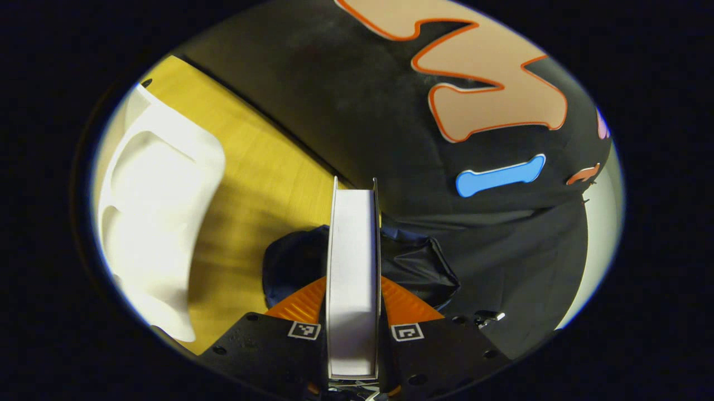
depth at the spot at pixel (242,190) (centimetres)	28
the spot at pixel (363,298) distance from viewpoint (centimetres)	11
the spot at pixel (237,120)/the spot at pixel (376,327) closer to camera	spot at pixel (376,327)
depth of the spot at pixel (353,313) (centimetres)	10
